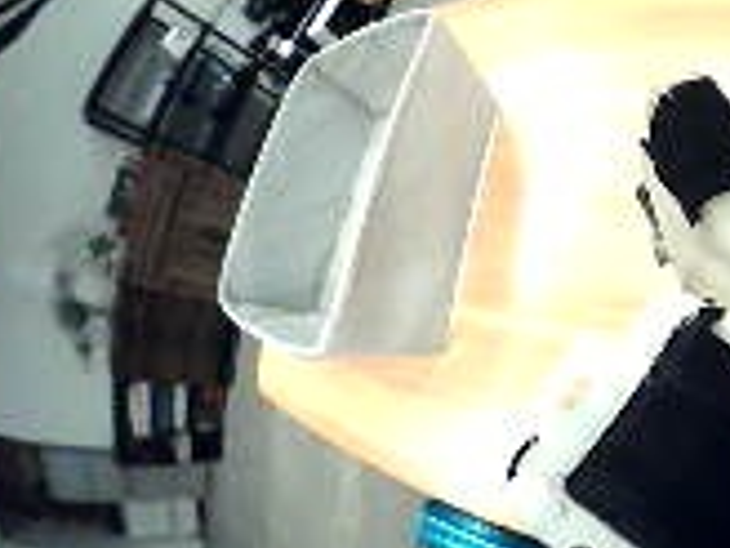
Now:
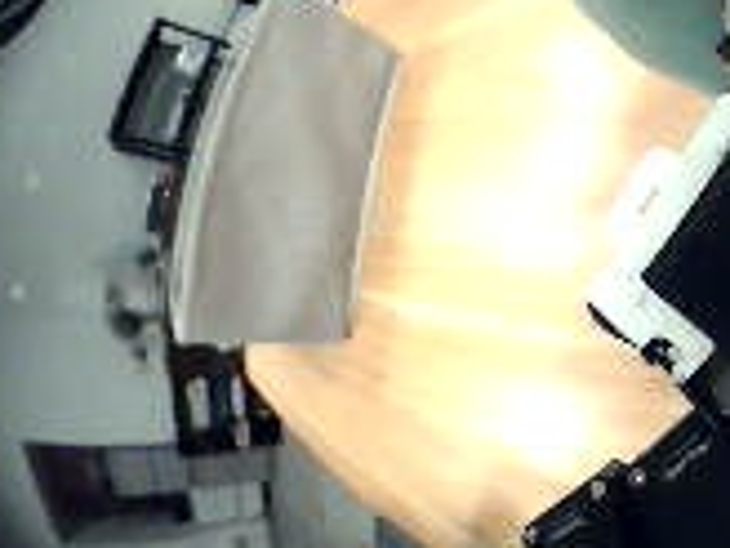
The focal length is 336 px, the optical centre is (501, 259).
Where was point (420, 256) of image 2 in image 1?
[536, 277]
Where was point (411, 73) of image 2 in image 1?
[516, 113]
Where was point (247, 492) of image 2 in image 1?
[181, 508]
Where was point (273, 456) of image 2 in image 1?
[212, 474]
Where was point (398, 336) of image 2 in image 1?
[509, 344]
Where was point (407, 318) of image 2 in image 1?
[521, 328]
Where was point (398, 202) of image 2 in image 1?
[507, 230]
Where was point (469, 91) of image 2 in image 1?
[579, 150]
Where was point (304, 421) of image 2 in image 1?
[360, 431]
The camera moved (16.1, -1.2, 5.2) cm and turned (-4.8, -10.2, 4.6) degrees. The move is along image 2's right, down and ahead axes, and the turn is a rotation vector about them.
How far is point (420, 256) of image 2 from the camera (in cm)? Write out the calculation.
Same point in image 1: (536, 277)
Lens distortion: small
With the camera's turn undone = (536, 277) rotated by (4.8, 10.2, -4.6) degrees = (598, 243)
Parallax in x = 598 − 420 = 178 px
Pixels from centre = 598 − 501 = 97 px
Depth = (focal length × move right − pixels from centre × move ahead) ÷ parallax = (336 × 16.1 − 97 × 5.2) ÷ 178 = (5409.6 − 504.4) ÷ 178 = 4905.2 ÷ 178 = 27.6 cm
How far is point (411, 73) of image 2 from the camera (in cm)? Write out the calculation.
Same point in image 1: (516, 113)
Lens distortion: too large to triangulate
Depth ≈ 32.2 cm
